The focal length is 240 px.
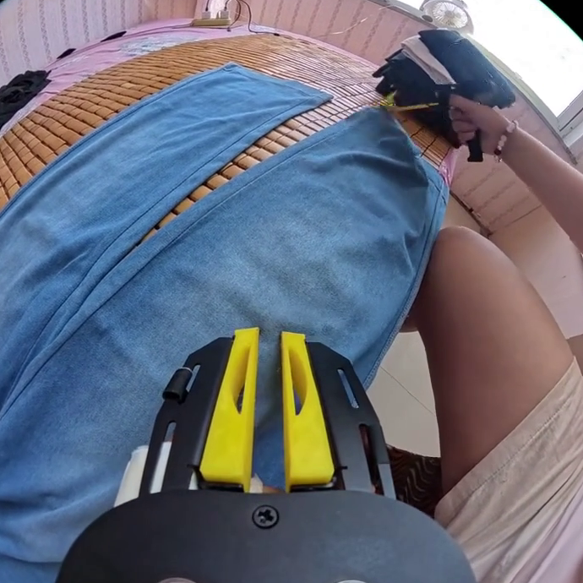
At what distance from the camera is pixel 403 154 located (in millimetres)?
325

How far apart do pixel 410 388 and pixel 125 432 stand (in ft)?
2.913

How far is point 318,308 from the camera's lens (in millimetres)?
189

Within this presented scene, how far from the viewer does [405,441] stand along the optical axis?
0.677m

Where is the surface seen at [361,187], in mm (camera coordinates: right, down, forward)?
(84, -127, 271)

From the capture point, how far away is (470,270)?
23.9 centimetres

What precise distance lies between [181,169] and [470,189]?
1.737 metres

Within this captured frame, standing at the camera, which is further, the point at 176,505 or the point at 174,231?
the point at 174,231

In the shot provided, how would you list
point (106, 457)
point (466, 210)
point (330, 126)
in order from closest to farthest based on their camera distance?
point (106, 457) < point (330, 126) < point (466, 210)

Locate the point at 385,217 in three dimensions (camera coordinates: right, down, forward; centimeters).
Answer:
(10.7, -8.6, 25.9)

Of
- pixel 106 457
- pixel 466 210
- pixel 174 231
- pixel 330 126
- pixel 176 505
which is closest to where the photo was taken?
pixel 176 505

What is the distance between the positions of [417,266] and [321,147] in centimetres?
19.3

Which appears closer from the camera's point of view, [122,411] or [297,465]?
[297,465]

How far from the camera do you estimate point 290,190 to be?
0.777 feet

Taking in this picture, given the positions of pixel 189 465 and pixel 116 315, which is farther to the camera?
pixel 116 315

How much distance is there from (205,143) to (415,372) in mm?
924

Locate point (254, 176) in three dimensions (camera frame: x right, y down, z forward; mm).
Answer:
(-36, -121, 234)

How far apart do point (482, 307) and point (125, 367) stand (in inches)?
13.03

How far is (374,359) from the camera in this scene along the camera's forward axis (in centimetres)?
19.8

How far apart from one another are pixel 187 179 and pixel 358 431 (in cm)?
25.7

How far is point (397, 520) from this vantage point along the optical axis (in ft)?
0.120

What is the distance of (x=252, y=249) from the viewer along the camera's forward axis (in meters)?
0.196

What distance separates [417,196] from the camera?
0.308 m
